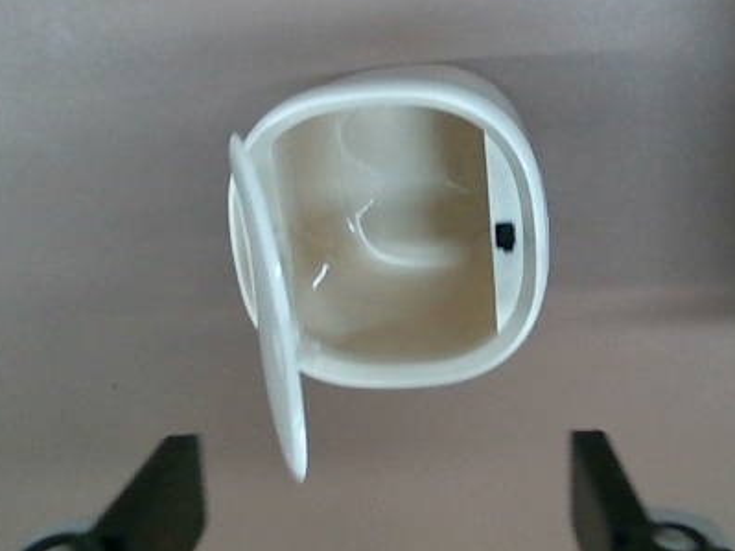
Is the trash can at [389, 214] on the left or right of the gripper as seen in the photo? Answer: left
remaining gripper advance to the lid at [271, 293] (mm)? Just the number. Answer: 125
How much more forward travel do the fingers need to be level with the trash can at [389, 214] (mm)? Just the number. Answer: 274
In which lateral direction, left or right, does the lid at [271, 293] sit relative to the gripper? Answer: left
